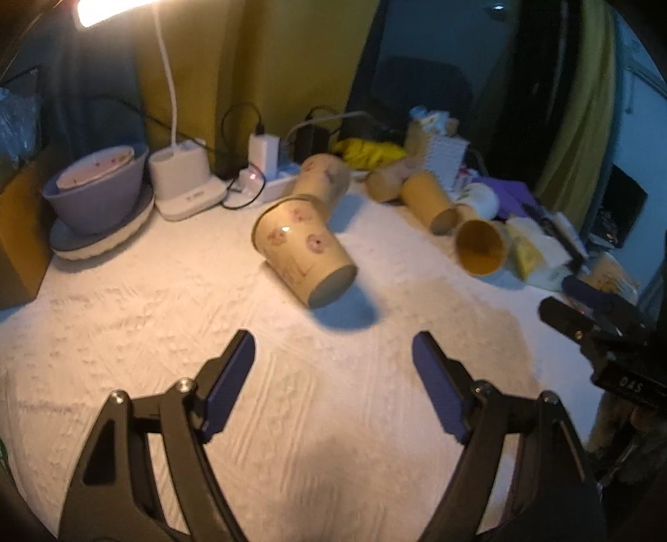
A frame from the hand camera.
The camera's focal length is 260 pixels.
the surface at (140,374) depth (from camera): 14.1 cm
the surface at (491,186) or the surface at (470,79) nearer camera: The surface at (491,186)
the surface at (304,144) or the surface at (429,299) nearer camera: The surface at (429,299)
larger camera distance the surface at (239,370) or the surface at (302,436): The surface at (302,436)
